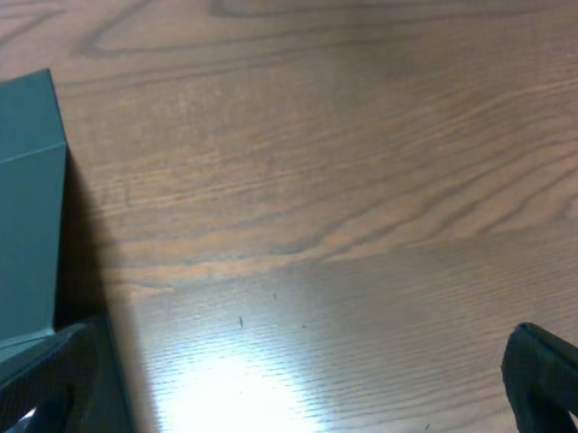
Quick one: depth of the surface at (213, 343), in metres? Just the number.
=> 0.359
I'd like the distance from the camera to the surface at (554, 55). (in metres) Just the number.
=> 0.355
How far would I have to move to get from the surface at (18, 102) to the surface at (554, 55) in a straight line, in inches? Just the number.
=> 20.0
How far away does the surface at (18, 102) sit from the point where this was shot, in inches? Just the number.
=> 14.8
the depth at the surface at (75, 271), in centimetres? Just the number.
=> 36.8
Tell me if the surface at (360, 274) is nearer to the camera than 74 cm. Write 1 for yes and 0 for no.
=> 1
